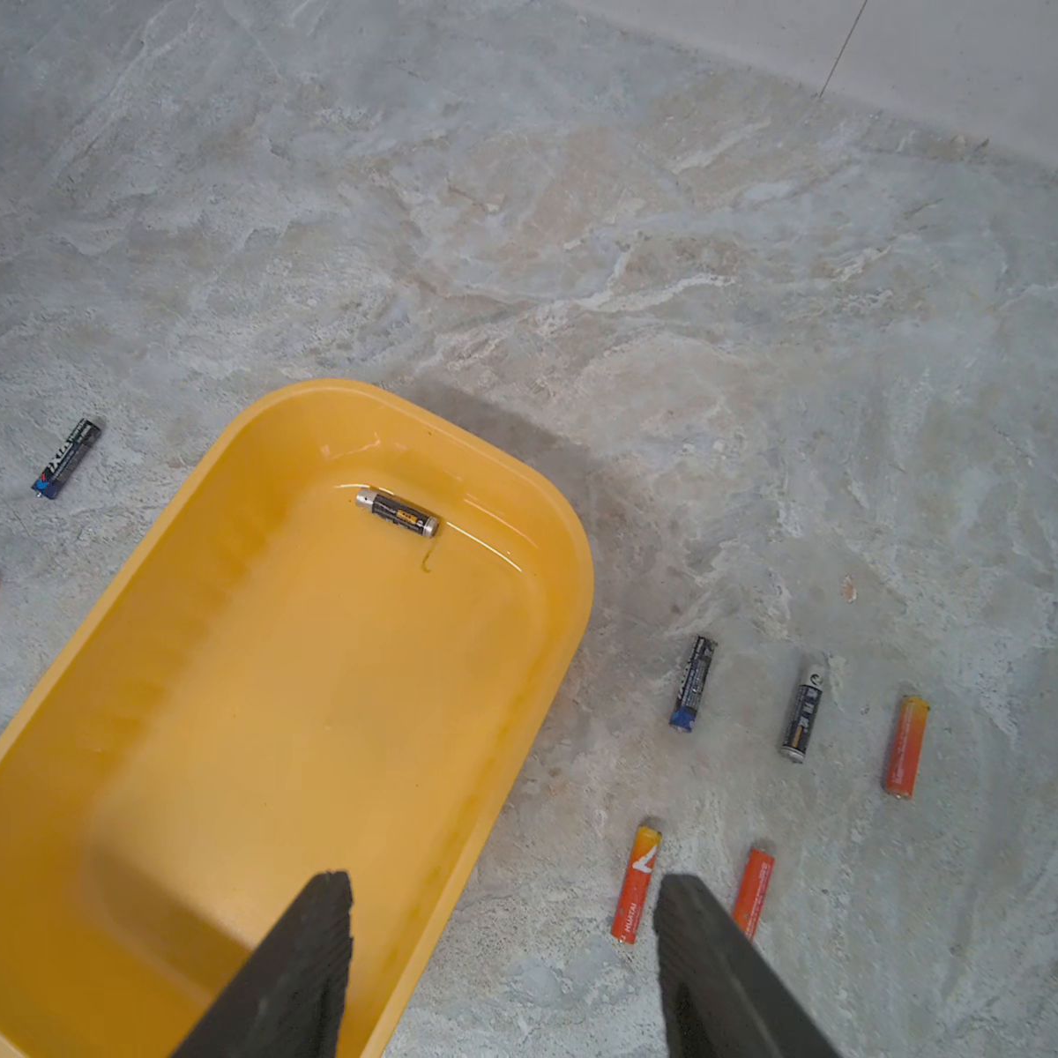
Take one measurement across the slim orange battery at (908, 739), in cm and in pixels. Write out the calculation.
Physical size ≈ 4.4 cm
Opposite edges: (896, 796), (918, 696)
Size in the image = sqrt((918 - 896)^2 + (796 - 696)^2) = 102 px
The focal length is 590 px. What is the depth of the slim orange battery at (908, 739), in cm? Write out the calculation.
Depth = focal length * physical size / size in the image = 590 * 4.4 / 102 = 25.5 cm
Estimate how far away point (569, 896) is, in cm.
25.9
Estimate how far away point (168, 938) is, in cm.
25.2
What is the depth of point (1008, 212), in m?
0.37
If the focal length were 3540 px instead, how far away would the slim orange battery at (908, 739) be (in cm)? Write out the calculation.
Depth = focal length * physical size / size in the image = 3540 * 4.4 / 102 = 152.7 cm
